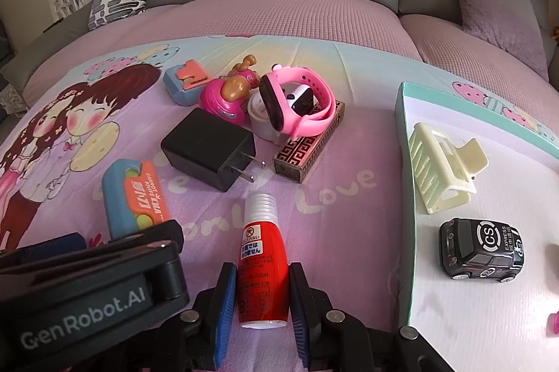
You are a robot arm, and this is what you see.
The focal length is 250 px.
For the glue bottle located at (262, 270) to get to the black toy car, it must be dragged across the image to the right.
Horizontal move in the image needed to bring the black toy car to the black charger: left.
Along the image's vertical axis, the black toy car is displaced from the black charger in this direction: down.
